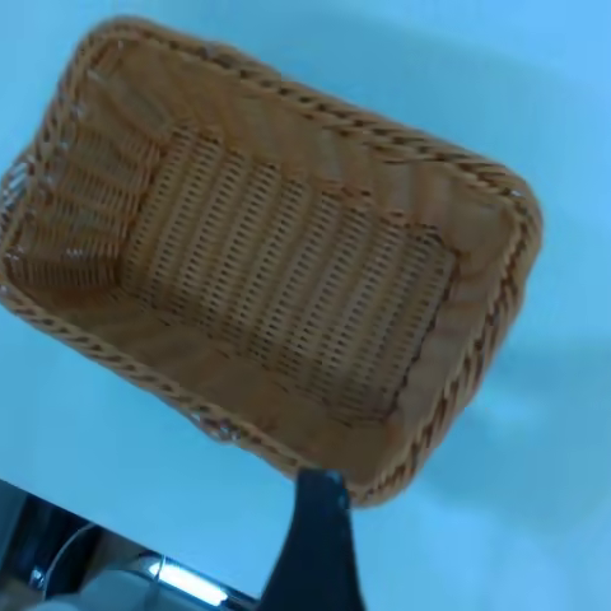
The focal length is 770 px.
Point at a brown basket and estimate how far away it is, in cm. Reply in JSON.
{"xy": [278, 255], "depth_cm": 56.7}
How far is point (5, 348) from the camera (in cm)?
64.1
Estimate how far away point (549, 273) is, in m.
0.523
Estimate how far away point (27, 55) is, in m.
0.647
